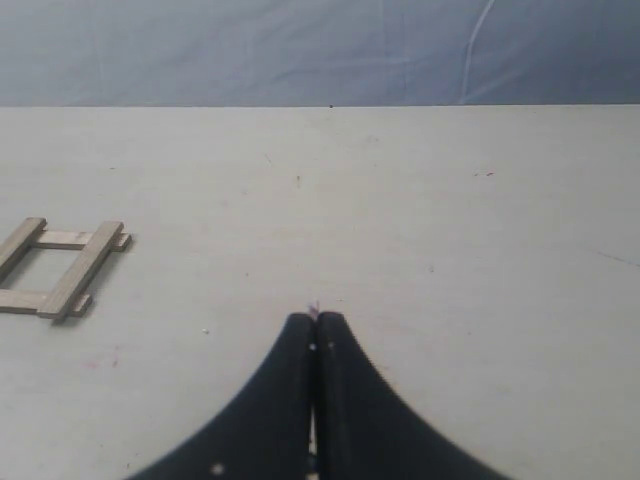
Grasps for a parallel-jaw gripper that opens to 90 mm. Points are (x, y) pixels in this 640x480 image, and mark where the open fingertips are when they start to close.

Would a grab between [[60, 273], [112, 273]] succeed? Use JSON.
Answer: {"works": true}

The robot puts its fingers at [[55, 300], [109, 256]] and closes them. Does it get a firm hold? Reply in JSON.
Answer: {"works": false, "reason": "too_narrow"}

